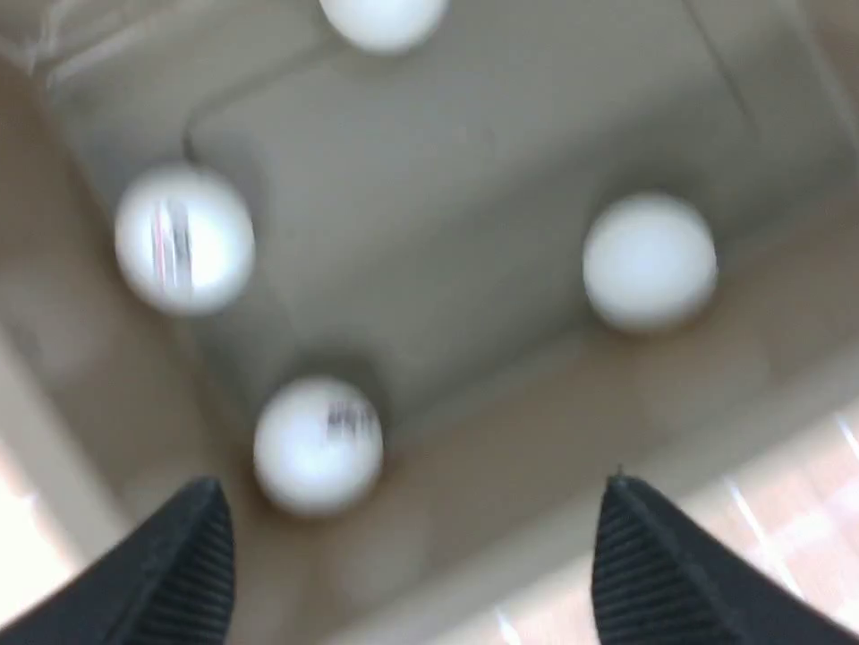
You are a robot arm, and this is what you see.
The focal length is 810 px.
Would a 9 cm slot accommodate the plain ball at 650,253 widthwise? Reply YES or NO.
YES
